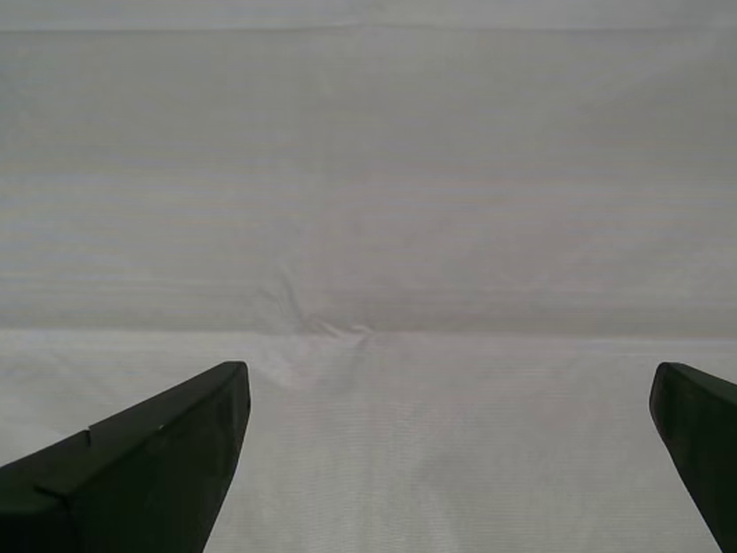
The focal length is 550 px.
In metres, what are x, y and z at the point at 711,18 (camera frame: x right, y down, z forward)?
(0.186, -0.140, 0.289)

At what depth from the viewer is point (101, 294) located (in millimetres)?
294

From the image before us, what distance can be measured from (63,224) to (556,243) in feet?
0.86

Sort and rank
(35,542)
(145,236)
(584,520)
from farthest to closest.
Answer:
(145,236) → (584,520) → (35,542)

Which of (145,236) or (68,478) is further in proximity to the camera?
(145,236)

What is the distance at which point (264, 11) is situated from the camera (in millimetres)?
311

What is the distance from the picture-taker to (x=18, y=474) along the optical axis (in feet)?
0.21

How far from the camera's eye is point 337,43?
0.31m

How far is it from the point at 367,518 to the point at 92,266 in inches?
7.60

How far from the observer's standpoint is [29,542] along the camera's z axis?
5.3 centimetres

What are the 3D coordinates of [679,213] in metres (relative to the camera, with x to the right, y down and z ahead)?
(0.161, -0.032, 0.274)

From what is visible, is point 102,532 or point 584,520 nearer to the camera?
point 102,532

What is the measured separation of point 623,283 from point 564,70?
0.12 meters

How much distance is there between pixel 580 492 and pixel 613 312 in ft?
0.29

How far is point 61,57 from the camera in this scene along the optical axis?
1.042 feet

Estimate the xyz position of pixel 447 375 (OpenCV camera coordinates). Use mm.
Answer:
(40, 49, 270)

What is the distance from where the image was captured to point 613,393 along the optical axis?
0.26 meters

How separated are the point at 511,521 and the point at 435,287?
4.72 inches

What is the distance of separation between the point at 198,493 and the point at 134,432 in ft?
0.06

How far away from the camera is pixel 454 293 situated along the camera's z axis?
27.7 centimetres

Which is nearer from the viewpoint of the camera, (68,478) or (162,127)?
(68,478)

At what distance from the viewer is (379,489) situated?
0.26 m

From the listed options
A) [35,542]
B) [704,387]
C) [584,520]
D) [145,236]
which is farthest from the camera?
[145,236]
